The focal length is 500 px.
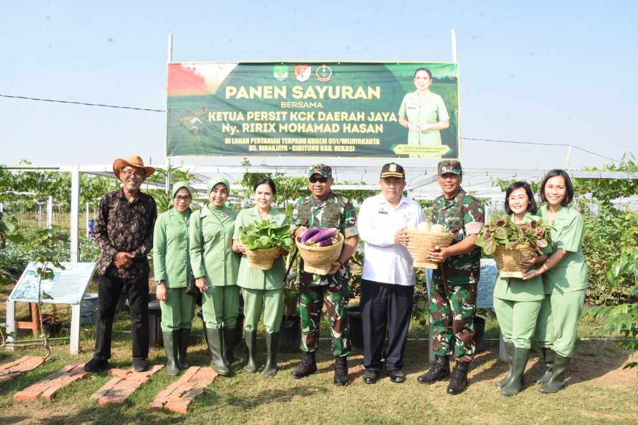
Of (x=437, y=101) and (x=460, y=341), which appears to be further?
(x=437, y=101)

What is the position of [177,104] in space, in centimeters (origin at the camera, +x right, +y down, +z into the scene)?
(-181, -139, 634)

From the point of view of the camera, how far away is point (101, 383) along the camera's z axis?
13.4 ft

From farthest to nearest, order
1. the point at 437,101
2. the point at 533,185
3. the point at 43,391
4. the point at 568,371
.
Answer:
the point at 533,185, the point at 437,101, the point at 568,371, the point at 43,391

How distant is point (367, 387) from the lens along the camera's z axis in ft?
13.5

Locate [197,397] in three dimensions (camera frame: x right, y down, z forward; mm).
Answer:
(-925, 1408, 3771)

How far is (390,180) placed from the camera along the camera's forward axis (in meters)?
4.06

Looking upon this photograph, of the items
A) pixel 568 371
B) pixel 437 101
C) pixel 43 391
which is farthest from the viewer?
pixel 437 101

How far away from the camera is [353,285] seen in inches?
225

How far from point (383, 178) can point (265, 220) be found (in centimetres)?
103

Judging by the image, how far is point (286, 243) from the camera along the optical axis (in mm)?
4023

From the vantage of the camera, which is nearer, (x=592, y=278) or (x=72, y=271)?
(x=72, y=271)

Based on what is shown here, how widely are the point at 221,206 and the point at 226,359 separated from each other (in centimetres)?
138

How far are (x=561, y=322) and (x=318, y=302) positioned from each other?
1.93 meters

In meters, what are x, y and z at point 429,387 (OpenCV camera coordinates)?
(0.92, 1.46, 4.15)

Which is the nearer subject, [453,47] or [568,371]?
[568,371]

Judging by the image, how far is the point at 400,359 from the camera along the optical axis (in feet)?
13.9

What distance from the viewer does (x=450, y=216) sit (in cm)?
404

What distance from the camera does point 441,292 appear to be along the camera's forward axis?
4176 millimetres

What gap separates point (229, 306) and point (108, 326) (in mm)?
1090

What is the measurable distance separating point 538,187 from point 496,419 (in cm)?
516

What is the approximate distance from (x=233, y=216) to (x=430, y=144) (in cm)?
298

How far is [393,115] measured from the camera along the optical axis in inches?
249
